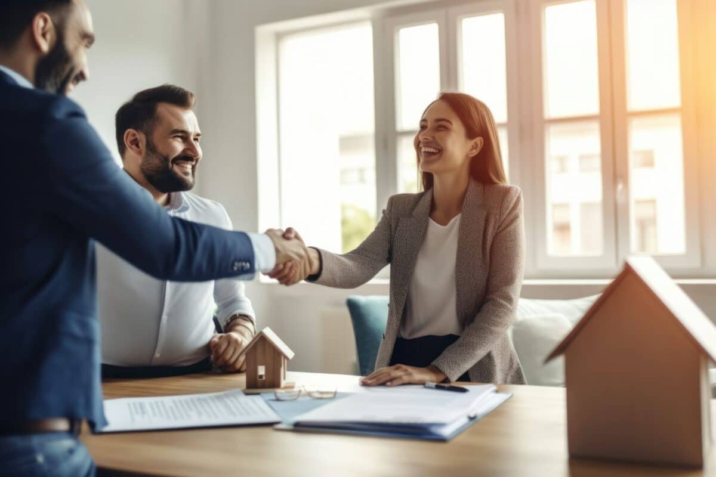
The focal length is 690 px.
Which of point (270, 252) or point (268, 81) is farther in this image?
point (268, 81)

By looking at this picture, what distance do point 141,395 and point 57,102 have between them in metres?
0.78

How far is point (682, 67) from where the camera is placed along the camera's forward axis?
3.15 meters

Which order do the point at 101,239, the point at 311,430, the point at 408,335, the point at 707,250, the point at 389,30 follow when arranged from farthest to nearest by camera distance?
the point at 389,30 → the point at 707,250 → the point at 408,335 → the point at 311,430 → the point at 101,239

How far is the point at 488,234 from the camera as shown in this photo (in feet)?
6.68

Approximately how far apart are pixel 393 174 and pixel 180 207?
186cm

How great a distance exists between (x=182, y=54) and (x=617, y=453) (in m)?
3.72

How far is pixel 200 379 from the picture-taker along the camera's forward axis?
166 centimetres

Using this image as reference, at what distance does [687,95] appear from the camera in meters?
3.14

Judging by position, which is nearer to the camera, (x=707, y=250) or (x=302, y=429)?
(x=302, y=429)

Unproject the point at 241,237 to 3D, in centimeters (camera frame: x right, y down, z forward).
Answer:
(-19, 0, 113)

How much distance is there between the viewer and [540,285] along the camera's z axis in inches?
130

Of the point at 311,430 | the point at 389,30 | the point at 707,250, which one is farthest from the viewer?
the point at 389,30

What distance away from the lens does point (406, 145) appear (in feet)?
12.7

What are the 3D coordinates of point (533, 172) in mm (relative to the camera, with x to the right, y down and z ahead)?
(884, -333, 3471)

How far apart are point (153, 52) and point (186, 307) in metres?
2.37

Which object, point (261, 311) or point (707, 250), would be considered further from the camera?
point (261, 311)

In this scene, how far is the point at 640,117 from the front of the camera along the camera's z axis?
3287 millimetres

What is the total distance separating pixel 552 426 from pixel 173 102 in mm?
1684

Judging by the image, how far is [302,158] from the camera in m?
4.43

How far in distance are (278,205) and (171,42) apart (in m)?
1.15

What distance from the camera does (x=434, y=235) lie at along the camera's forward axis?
7.03 feet

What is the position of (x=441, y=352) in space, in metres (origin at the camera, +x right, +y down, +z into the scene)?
(0.24, 0.33, 2.00)
